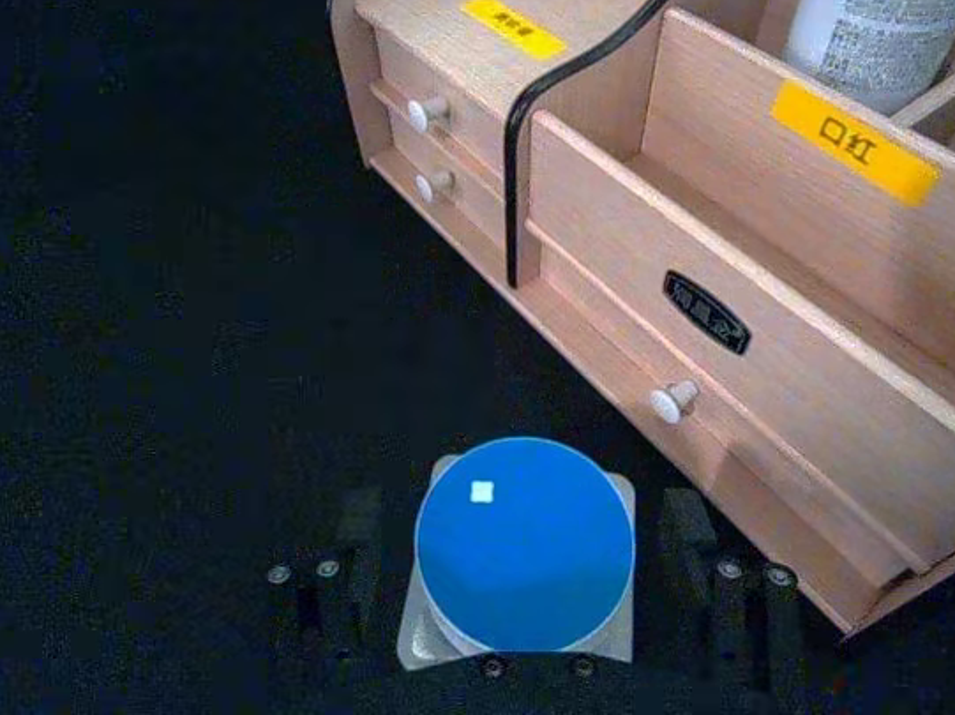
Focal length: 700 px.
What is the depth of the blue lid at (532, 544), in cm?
16.9
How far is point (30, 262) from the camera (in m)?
0.308
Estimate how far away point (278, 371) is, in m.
0.267
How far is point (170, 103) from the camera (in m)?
0.381
